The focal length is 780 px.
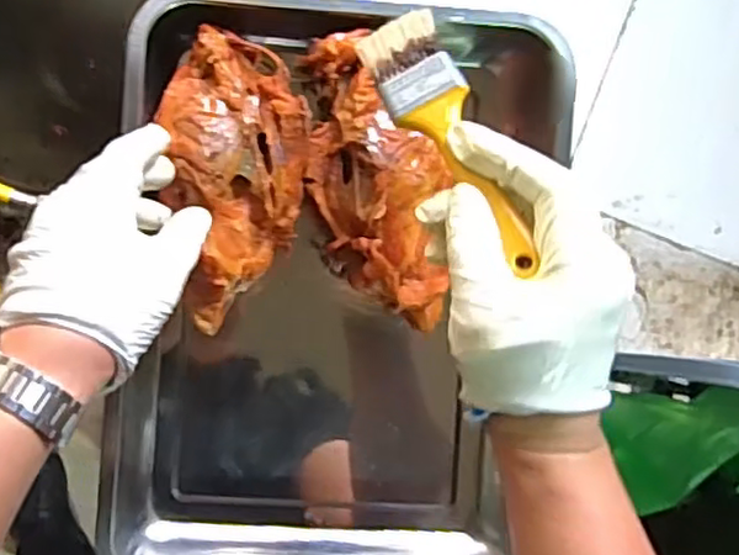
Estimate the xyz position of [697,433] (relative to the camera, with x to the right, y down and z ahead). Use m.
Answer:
(0.255, 0.119, 0.710)

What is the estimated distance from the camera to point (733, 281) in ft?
4.53

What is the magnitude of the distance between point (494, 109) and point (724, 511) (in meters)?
0.68

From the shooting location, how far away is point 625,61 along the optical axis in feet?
4.22

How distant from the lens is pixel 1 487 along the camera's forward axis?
32.2 cm

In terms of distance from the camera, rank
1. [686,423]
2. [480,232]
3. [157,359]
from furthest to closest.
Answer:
[686,423] > [157,359] > [480,232]

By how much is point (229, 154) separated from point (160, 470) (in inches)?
9.03

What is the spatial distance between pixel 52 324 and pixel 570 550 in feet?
0.83

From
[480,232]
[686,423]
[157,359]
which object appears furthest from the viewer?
[686,423]

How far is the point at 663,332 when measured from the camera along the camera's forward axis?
4.492 feet

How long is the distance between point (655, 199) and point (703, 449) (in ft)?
2.34

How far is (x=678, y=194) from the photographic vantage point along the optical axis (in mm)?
1347

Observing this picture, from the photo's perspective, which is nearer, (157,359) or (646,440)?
(157,359)

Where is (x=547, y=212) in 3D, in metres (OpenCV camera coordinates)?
(0.079, -0.032, 0.382)

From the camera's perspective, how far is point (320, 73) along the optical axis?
50.5 centimetres

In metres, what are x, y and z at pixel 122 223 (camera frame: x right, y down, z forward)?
(-0.126, -0.027, 0.386)

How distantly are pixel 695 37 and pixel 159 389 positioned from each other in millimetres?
1105

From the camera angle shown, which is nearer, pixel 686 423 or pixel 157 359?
pixel 157 359

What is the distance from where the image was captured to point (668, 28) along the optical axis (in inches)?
50.98

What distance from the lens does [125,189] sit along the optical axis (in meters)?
0.39

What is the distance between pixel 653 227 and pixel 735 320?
0.636ft

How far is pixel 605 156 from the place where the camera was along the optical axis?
1.31m
